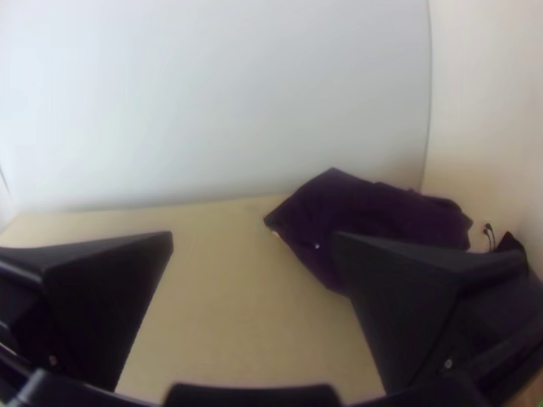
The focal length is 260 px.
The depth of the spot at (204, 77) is 56.8 cm.
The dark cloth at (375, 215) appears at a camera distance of 35.2 cm.
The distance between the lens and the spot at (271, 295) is 37.4 cm.
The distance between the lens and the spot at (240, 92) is 60.6 cm.
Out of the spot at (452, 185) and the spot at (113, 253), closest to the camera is the spot at (113, 253).
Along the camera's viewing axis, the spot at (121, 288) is 6.8 cm out.
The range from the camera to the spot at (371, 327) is 8.0 cm.
